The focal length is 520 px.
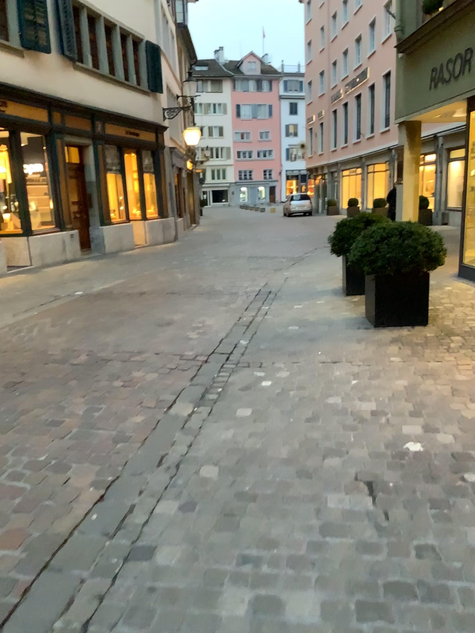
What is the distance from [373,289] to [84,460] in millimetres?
3263

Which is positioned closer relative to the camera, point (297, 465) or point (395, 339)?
point (297, 465)

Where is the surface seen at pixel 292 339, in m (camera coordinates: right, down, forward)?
(0.50, 0.26, 4.75)

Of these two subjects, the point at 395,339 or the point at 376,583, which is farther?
the point at 395,339

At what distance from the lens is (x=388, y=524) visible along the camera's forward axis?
2.04 m

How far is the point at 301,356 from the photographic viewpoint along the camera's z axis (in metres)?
4.24

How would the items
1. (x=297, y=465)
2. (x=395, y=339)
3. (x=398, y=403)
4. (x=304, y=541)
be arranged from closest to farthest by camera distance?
(x=304, y=541) < (x=297, y=465) < (x=398, y=403) < (x=395, y=339)

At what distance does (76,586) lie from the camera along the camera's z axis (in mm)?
1806

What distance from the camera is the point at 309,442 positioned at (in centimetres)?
275

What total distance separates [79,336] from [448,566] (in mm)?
3806

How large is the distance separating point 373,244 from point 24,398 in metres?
3.31

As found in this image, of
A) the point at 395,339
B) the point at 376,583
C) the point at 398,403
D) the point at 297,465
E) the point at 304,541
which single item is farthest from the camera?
the point at 395,339

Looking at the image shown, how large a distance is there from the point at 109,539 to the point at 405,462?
1390mm

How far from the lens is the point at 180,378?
3.83 m

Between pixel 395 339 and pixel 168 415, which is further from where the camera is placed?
pixel 395 339

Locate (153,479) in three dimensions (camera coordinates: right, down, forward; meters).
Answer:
(-0.39, 0.80, 2.47)

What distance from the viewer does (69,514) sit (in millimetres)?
2217

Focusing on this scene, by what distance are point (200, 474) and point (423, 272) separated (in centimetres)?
321

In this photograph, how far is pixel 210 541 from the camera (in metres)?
2.00

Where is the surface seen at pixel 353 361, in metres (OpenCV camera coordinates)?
(0.90, 0.40, 4.02)

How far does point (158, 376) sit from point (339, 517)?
2057 millimetres

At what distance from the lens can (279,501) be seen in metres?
2.24

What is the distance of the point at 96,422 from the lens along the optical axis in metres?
3.09
